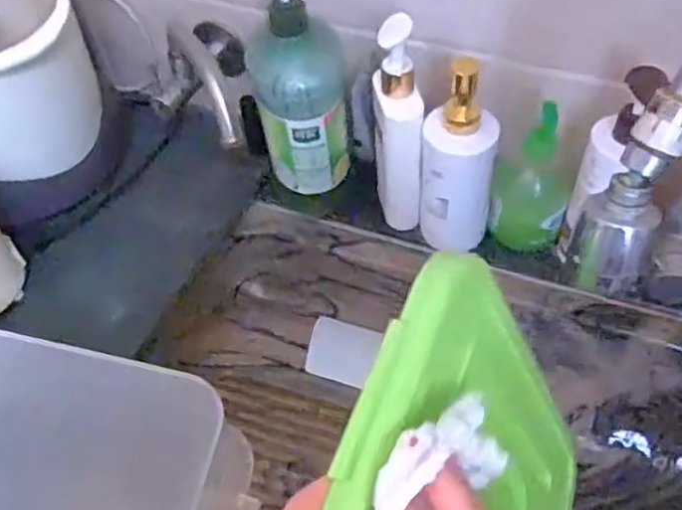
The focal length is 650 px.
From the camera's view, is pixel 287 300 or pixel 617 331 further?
pixel 287 300

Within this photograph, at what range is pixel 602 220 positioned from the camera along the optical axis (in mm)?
371

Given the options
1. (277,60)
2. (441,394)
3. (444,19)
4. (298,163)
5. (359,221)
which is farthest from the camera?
(444,19)

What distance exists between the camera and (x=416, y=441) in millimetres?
276

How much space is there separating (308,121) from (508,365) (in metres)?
0.35

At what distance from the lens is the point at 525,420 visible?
1.440ft

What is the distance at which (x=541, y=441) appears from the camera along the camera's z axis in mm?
473

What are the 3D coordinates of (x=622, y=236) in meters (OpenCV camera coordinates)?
(0.166, -0.011, 0.368)

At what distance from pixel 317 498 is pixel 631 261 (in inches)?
9.00

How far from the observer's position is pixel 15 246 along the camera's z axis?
0.70 metres

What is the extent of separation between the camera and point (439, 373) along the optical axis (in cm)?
33.1

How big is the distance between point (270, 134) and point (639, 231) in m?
0.45

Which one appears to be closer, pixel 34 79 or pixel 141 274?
pixel 34 79

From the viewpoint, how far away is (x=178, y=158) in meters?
0.79

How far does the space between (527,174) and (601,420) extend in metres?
0.32

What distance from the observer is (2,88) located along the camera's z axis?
2.158 ft

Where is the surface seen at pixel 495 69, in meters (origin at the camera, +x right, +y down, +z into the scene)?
(0.159, -0.189, 0.666)

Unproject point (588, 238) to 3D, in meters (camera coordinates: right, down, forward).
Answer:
(0.149, -0.010, 0.377)

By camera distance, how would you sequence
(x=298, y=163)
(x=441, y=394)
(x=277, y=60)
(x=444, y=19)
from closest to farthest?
(x=441, y=394), (x=277, y=60), (x=298, y=163), (x=444, y=19)

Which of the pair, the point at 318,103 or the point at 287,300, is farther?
the point at 287,300

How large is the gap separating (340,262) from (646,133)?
1.608 feet

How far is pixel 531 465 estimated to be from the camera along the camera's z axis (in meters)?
0.46

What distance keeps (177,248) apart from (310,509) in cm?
54.2
